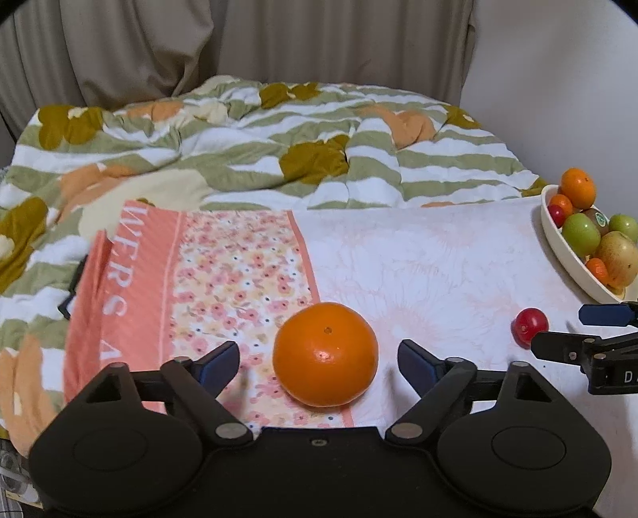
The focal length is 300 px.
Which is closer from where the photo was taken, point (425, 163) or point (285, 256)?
point (285, 256)

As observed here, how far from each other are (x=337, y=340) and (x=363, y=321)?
2.3cm

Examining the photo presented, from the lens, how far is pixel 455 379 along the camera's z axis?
3.39 inches

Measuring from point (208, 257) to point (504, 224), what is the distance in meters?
0.304

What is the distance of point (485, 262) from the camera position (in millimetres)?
244

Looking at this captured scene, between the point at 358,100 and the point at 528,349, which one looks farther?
the point at 358,100

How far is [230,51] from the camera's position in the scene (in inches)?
34.76

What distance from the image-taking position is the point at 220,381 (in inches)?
4.74

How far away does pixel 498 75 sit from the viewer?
32.71 inches

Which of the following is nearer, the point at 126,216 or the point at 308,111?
the point at 126,216

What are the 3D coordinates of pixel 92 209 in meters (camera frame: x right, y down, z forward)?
(-0.455, -0.137, 0.458)

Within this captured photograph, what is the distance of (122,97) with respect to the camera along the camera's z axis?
2.624ft

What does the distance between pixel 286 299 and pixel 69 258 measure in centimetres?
50.9

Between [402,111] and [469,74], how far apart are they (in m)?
0.568

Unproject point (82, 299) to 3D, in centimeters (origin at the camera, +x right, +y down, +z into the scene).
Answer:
(-17.4, 1.6, 16.7)

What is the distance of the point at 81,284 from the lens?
0.172 meters

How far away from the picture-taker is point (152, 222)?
250mm

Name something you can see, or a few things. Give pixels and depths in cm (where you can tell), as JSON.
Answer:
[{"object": "rumpled green-striped quilt", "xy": [247, 136], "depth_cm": 64.6}, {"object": "pink floral cloth", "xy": [223, 275], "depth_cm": 22.0}, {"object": "loose orange", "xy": [325, 354], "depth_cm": 14.2}, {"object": "wall", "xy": [558, 79]}]
